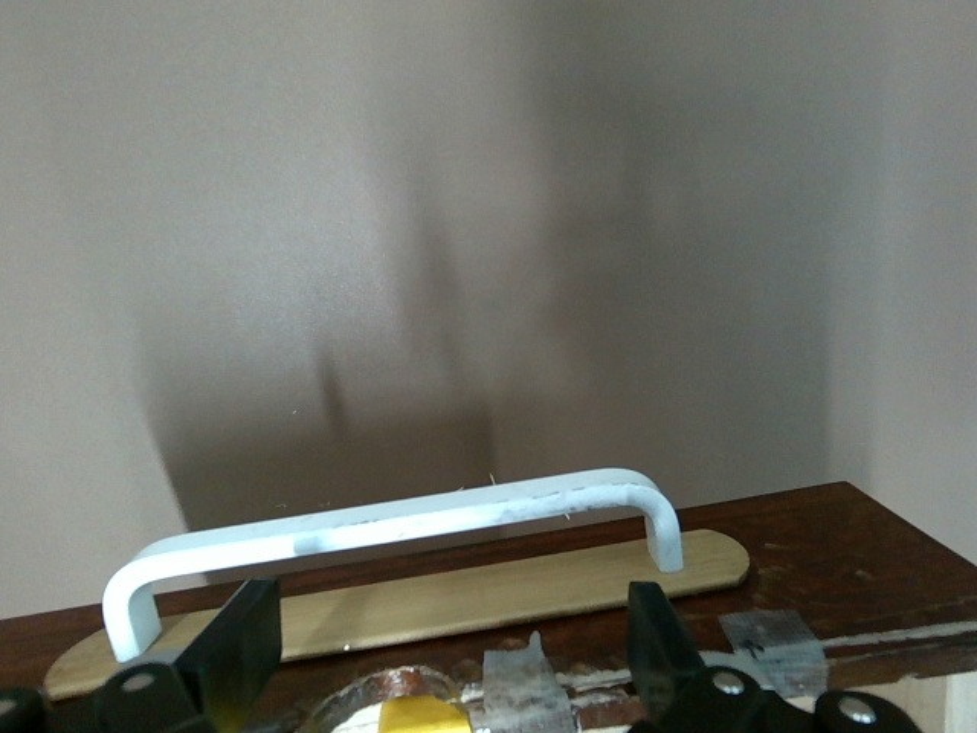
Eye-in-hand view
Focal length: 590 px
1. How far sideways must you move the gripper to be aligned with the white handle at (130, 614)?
93mm to the left to line up with the white handle at (130, 614).
